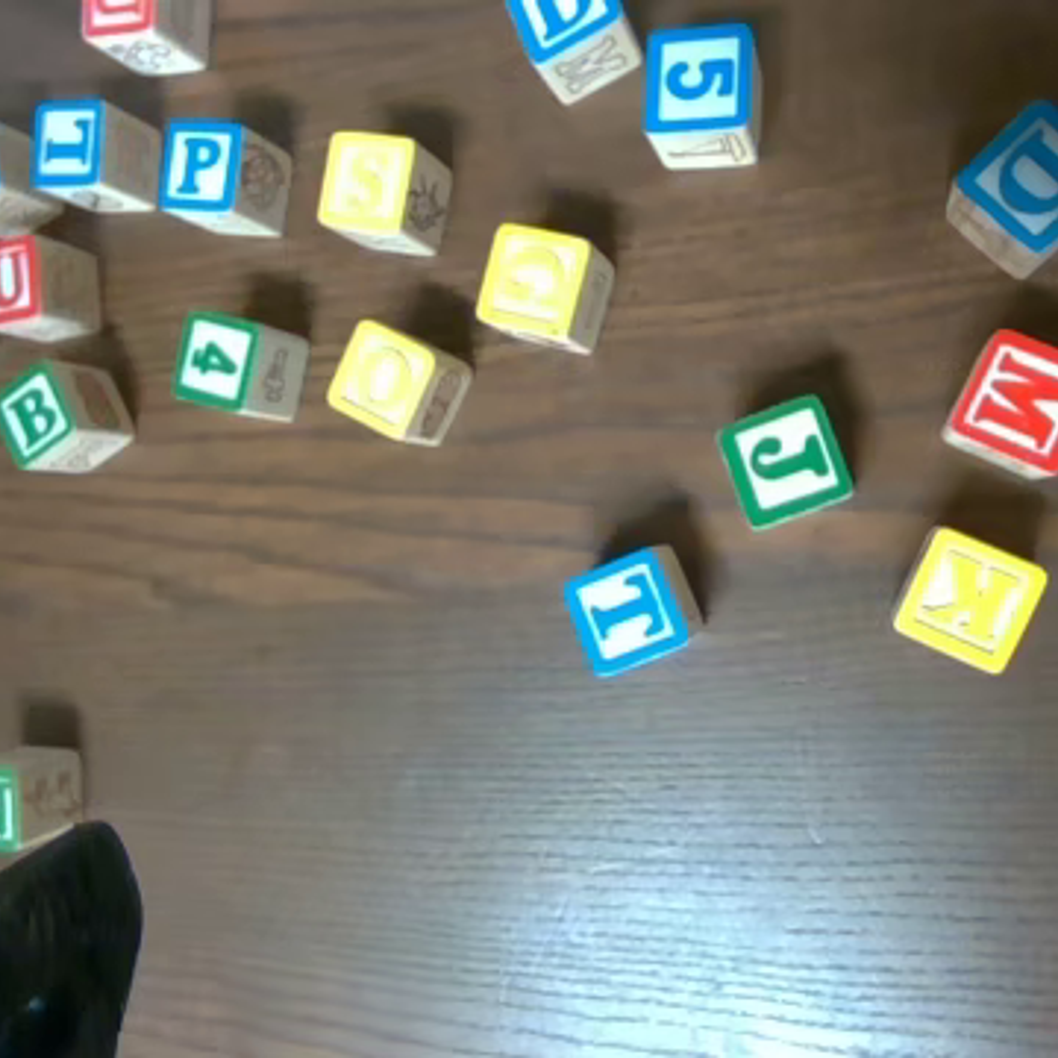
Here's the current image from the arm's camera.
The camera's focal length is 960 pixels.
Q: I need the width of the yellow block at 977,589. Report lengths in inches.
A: 1.2 inches.
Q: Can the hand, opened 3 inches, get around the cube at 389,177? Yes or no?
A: Yes.
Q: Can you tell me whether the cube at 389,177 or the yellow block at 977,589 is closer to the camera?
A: The yellow block.
